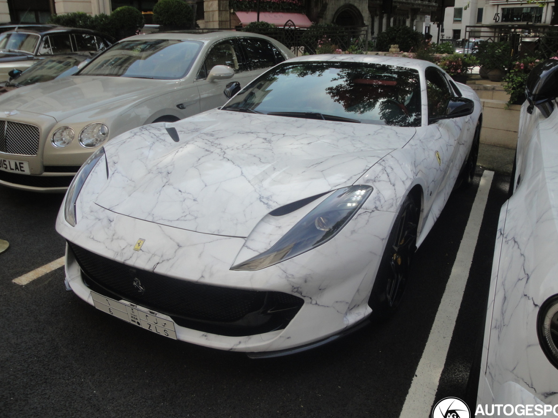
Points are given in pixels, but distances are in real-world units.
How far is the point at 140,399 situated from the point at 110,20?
58.7ft

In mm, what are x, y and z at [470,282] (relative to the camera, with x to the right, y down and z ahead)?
(1300, 497, 3161)

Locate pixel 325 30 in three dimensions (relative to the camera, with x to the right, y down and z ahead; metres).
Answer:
(1.28, -4.96, 13.01)

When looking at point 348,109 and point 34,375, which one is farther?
point 348,109

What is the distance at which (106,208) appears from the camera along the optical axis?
2.34 m

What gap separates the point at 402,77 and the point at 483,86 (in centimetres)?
535

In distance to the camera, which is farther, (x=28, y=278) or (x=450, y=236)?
(x=450, y=236)

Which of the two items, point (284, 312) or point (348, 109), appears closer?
point (284, 312)

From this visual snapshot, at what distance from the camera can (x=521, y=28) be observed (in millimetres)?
9365

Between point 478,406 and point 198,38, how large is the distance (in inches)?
196

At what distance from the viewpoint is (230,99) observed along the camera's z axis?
12.6 feet

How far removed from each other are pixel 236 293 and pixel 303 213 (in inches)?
18.3

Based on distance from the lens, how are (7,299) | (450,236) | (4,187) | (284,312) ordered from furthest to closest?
(4,187) > (450,236) > (7,299) > (284,312)

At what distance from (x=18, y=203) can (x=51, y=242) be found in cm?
109

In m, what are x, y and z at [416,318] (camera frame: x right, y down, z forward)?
(0.81, 0.64, 2.72)

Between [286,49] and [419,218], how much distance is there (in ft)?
15.1

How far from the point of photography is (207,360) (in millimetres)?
2309

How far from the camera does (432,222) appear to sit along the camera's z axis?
3.04 m

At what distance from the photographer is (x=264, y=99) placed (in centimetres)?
359

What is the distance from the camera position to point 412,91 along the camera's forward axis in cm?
334

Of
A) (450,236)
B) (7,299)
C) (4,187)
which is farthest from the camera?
(4,187)

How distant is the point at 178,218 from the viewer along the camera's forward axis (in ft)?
7.10

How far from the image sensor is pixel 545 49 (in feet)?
27.2
